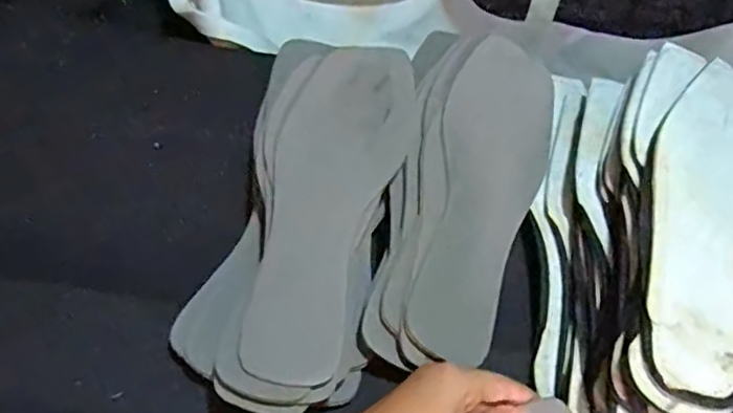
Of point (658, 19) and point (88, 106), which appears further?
point (658, 19)

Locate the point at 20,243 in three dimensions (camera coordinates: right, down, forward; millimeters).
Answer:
(-260, 28, 459)

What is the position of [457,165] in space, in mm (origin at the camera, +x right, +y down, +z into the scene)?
(64, -29, 433)

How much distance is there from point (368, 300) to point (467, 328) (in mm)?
66

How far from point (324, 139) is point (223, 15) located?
0.884 ft

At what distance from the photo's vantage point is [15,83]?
1.696 feet

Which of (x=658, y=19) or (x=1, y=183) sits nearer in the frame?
(x=1, y=183)

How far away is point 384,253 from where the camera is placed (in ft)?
1.308

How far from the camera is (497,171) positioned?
439 millimetres

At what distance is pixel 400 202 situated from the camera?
414 mm

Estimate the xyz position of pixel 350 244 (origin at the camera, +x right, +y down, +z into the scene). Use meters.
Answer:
(-0.010, 0.025, 0.394)

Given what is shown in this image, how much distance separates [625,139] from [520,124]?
73 mm

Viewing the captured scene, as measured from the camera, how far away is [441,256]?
0.404 meters

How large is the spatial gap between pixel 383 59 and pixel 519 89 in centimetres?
10.5

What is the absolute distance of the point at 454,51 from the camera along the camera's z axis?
18.28 inches

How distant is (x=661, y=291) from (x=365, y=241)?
0.179 m

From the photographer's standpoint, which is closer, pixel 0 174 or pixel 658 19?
pixel 0 174

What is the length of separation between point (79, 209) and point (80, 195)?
0.012 meters

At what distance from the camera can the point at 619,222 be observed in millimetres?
411

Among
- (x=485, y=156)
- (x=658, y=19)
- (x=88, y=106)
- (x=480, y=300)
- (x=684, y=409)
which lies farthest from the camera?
(x=658, y=19)

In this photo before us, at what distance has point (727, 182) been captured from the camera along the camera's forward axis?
1.336 ft

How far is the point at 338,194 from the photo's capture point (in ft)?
1.331

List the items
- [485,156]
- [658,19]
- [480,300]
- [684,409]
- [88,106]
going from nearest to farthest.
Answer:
[684,409] < [480,300] < [485,156] < [88,106] < [658,19]
